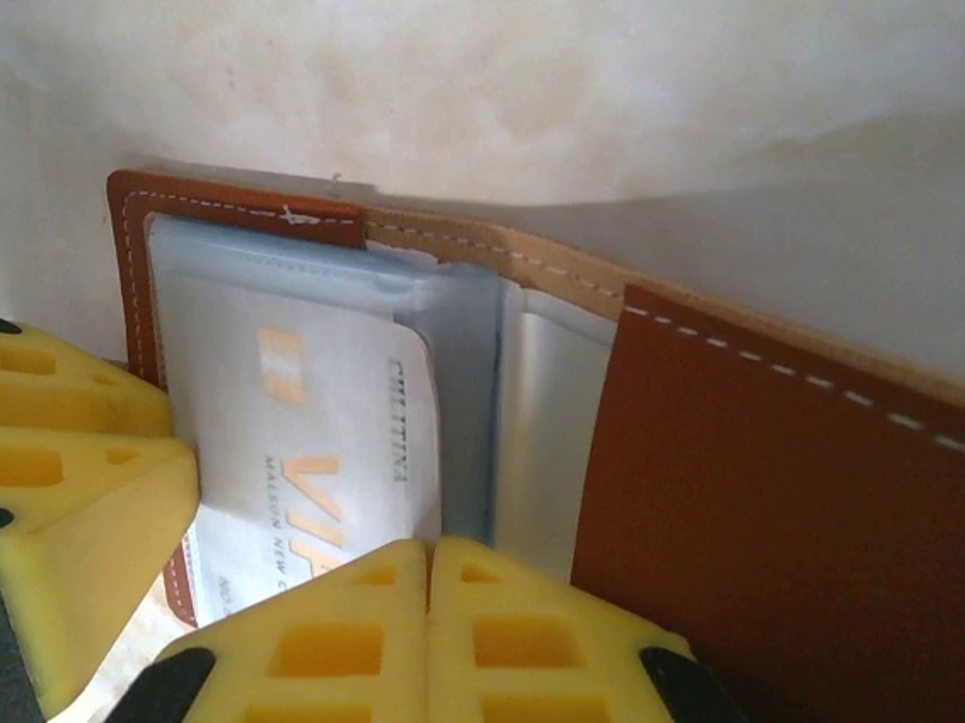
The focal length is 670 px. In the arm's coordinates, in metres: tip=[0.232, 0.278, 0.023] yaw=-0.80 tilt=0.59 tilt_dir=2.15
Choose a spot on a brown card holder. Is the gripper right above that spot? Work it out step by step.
Brown card holder: pixel (776, 505)
Where the gripper would land: (466, 537)
Gap right in the image ≈ 0.040 m
Gap up in the image ≈ 0.025 m
Image right, in the arm's axes = (cos(yaw), sin(yaw)) = (cos(-0.80), sin(-0.80)) = (0.697, -0.717)
Image up, in the arm's axes = (-sin(yaw), cos(yaw)) = (0.717, 0.697)
Move = gap right * image right + gap up * image up = 0.040 * (0.697, -0.717) + 0.025 * (0.717, 0.697) = (0.046, -0.011) m
Goal = tip + move = (0.232, 0.278) + (0.046, -0.011) = (0.278, 0.267) m
Distance to move = sqrt(0.046^2 + (-0.011)^2) = 0.047 m
Lined up (within 0.02 m)? 0.047 >= 0.02, so no
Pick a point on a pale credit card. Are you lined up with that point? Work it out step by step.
Pale credit card: pixel (302, 399)
Where the gripper would land: (466, 537)
Gap right in the image ≈ -0.022 m
Gap up in the image ≈ 0.022 m
Image right, in the arm's axes = (cos(yaw), sin(yaw)) = (cos(-0.80), sin(-0.80)) = (0.697, -0.717)
Image up, in the arm's axes = (-sin(yaw), cos(yaw)) = (0.717, 0.697)
Move = gap right * image right + gap up * image up = -0.022 * (0.697, -0.717) + 0.022 * (0.717, 0.697) = (0.000, 0.031) m
Goal = tip + move = (0.232, 0.278) + (0.000, 0.031) = (0.232, 0.309) m
Distance to move = sqrt(0.000^2 + 0.031^2) = 0.031 m
Lined up (within 0.02 m)? 0.031 >= 0.02, so no
